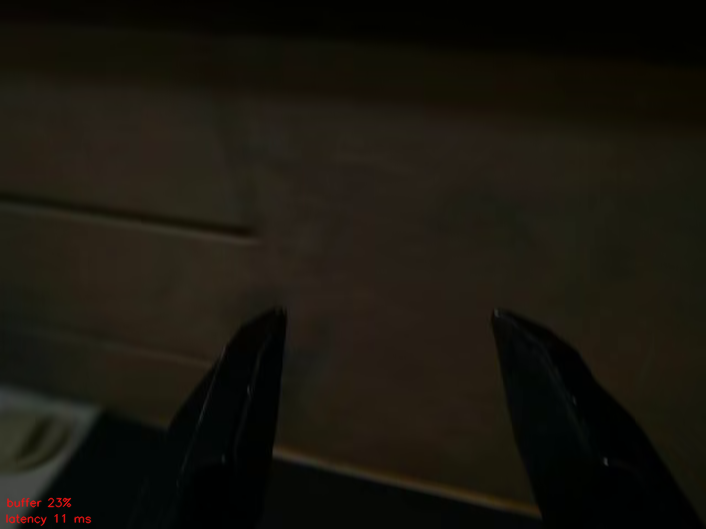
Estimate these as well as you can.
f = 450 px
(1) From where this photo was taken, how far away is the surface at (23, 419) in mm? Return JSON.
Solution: {"result_mm": 838}
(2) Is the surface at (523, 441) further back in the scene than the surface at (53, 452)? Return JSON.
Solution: {"result": false}
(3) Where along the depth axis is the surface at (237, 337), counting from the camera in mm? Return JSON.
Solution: {"result_mm": 91}
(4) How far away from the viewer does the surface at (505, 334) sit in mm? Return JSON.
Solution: {"result_mm": 103}
